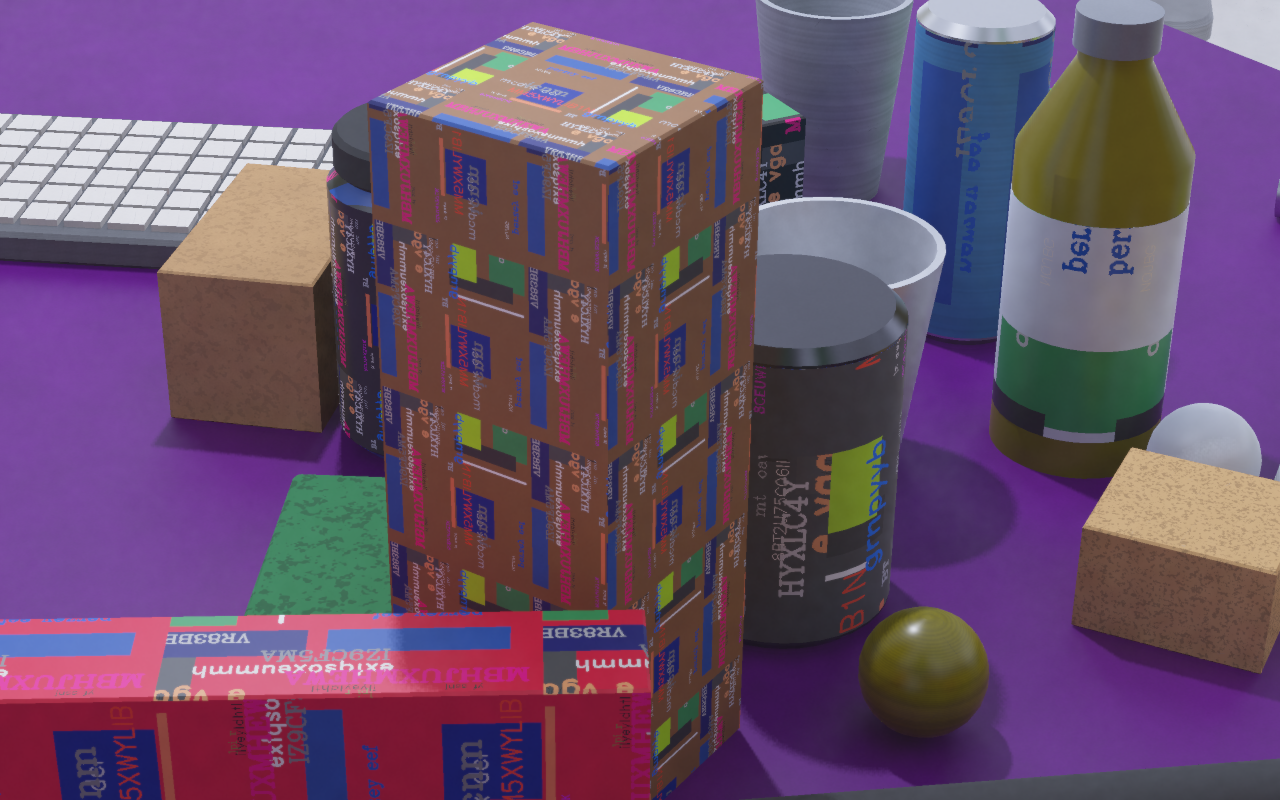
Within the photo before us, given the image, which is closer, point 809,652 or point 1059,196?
point 809,652

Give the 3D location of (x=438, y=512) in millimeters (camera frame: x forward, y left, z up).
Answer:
(671, 56, -31)

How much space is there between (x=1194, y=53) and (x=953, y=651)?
2.054 feet

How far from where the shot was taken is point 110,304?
3.252 feet

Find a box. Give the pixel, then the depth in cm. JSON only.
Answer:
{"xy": [1184, 560], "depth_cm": 76.3}

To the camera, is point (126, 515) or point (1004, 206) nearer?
point (126, 515)

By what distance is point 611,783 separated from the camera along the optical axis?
61.3 centimetres

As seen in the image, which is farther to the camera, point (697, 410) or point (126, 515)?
point (126, 515)

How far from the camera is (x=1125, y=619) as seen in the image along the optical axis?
78.3 centimetres

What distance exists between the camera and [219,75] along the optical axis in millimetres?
1215

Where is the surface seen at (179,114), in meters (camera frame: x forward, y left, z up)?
(1.170, 0.224, 0.139)

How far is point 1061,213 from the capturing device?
2.727 feet

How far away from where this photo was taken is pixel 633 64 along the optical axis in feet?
2.120

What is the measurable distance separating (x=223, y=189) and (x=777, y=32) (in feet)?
0.822

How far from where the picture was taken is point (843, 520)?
757mm

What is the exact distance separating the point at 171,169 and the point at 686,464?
478mm

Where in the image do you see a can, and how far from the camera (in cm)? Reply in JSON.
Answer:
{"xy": [972, 144], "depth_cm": 92.1}

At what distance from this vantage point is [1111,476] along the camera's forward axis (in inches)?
34.54

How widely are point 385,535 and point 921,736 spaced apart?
18.0 centimetres
